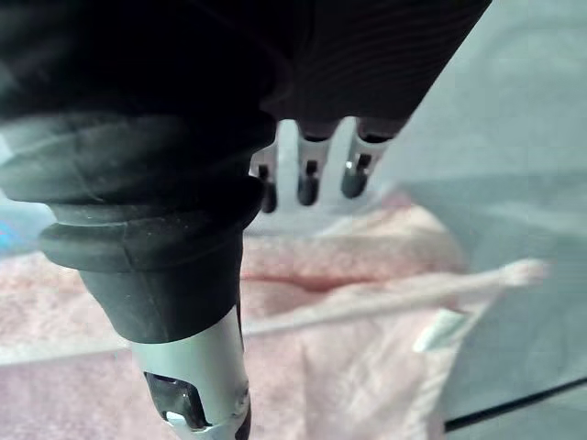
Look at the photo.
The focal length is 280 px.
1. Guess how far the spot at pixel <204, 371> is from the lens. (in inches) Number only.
3.1
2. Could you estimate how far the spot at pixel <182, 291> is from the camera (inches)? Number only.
2.5
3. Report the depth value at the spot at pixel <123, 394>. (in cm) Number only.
21.5
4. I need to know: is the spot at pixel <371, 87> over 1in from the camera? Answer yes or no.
Yes
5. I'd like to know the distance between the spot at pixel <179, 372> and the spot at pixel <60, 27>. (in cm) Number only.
7.6
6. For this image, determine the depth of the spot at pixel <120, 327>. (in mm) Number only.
69
